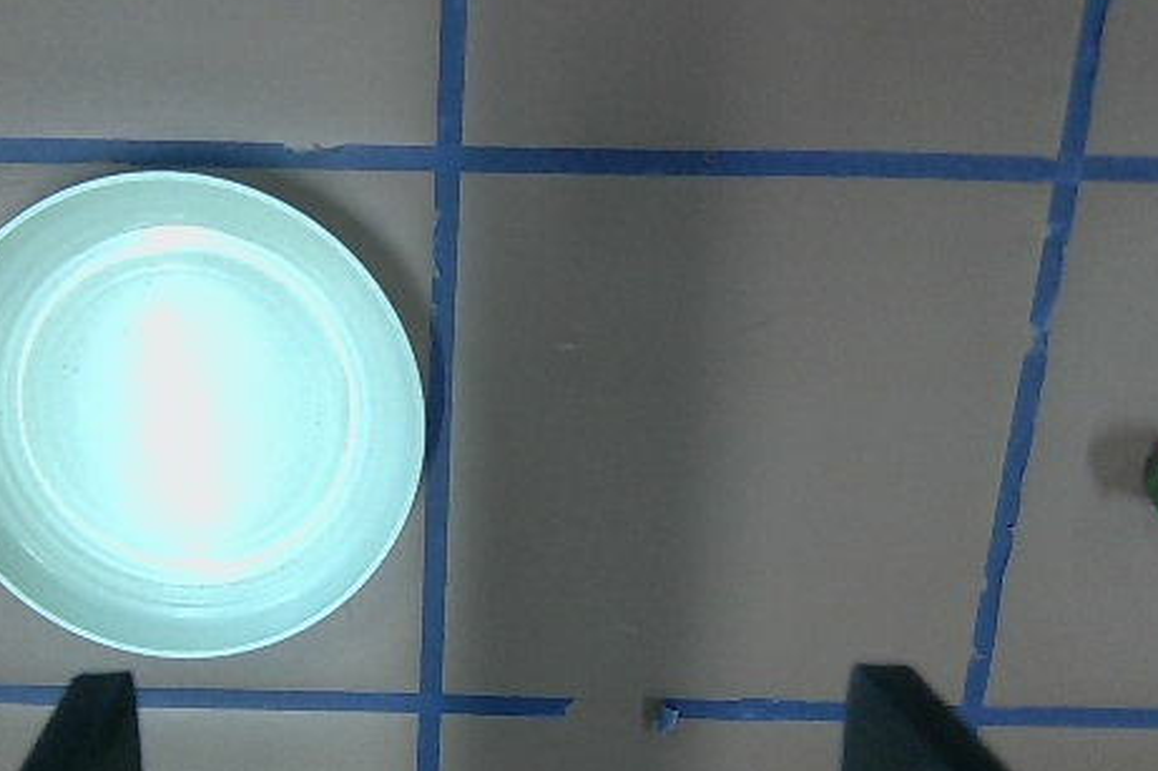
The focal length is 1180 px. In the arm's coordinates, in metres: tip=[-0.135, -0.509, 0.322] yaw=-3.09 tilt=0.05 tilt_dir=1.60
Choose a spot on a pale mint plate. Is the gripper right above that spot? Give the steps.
Pale mint plate: pixel (174, 395)
Spot straight below the gripper: (451, 310)
Error right in the picture ≈ -0.112 m
Error up in the picture ≈ -0.031 m
Picture right, in the arm's axes = (cos(yaw), sin(yaw)) = (cos(-3.09), sin(-3.09)) = (-0.999, -0.052)
Picture up, in the arm's axes = (-sin(yaw), cos(yaw)) = (0.052, -0.999)
Move = error right · picture right + error up · picture up = -0.112 · (-0.999, -0.052) + (-0.031) · (0.052, -0.999) = (0.110, 0.037) m
Goal = tip + move = (-0.135, -0.509) + (0.110, 0.037) = (-0.025, -0.472) m
Length of the move = √(0.110² + 0.037²) = 0.116 m
Lined up (within 0.02 m)? 0.116 ≥ 0.02, so no
